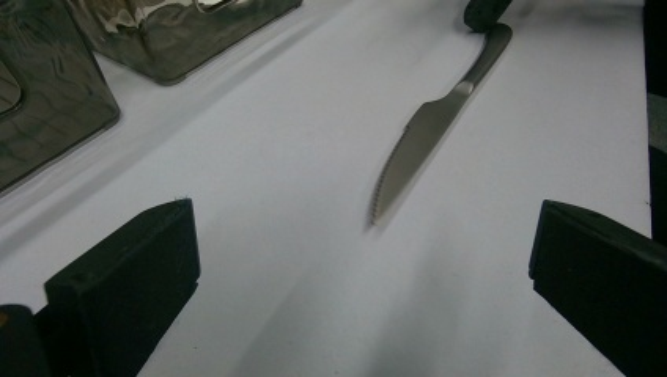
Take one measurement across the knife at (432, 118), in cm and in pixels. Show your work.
Real size ≈ 2.0 cm
Edge pixels: (419, 109), (446, 129)
Apparent size = √((446 − 419)² + (129 − 109)²) = 34 px
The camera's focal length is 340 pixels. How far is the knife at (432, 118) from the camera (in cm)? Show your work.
Depth = focal length × real size / apparent size = 340 × 2.0 / 34 = 20.0 cm
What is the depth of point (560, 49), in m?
0.273
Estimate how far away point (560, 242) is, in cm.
7.1
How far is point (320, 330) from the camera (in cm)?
12.6
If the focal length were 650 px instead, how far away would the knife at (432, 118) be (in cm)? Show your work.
Depth = focal length × real size / apparent size = 650 × 2.0 / 34 = 38.2 cm
